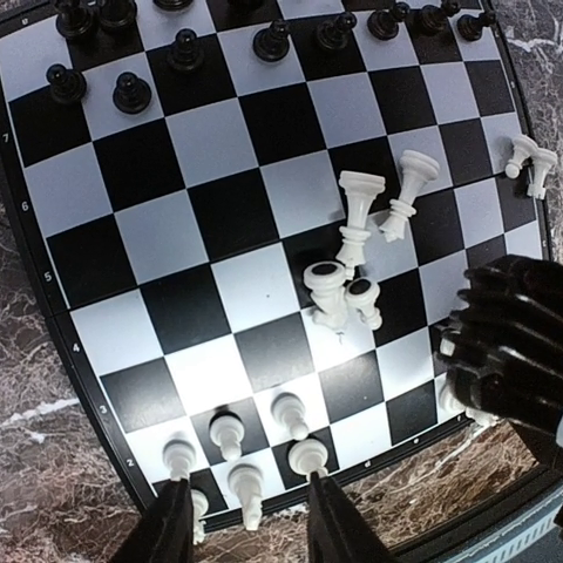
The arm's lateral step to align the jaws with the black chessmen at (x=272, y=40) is 1cm to the right.
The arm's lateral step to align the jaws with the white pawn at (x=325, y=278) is 3cm to the right.
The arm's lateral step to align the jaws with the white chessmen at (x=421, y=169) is 8cm to the right.
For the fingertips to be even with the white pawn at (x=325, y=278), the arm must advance 8cm.
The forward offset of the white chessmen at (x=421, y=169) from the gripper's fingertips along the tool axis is 10cm.
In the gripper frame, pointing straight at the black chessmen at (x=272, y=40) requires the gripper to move up.
